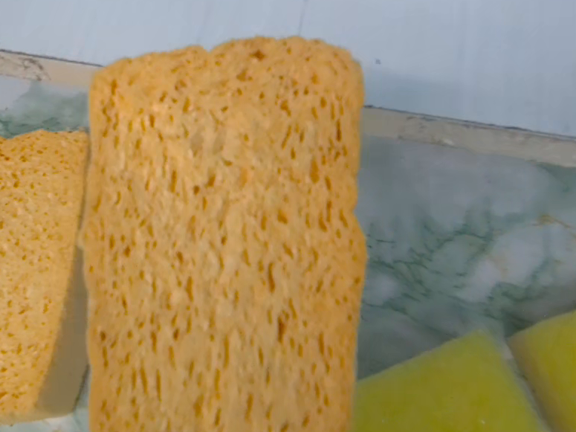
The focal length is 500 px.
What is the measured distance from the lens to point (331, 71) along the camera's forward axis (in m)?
0.09

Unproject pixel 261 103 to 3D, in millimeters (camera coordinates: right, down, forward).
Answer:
(-5, -18, 83)

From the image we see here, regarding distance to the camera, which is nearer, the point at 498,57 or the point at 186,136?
the point at 186,136

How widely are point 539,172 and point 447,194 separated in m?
0.04

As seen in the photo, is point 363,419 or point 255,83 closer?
point 255,83

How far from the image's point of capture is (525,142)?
0.17 meters

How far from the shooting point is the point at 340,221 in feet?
0.28

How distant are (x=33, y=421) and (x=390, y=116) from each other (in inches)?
6.92

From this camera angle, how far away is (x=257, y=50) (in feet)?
0.28

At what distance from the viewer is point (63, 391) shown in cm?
18.0

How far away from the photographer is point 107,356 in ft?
0.26

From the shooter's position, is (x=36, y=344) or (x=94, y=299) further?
(x=36, y=344)

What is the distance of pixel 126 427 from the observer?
0.08 meters

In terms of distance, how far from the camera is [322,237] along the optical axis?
8.3 cm

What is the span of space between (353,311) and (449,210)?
0.16 meters

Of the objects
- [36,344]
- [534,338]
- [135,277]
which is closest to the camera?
[135,277]

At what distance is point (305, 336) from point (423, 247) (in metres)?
0.15

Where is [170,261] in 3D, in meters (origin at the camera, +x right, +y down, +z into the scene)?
(-0.019, 0.007, 0.079)

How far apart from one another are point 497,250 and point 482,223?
1.2cm

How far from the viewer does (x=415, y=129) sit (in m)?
0.18

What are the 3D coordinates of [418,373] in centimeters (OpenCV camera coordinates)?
(4.4, 5.1, 18.7)

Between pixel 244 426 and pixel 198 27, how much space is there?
0.476ft

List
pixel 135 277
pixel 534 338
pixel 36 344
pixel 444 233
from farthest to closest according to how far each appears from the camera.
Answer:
pixel 444 233, pixel 534 338, pixel 36 344, pixel 135 277
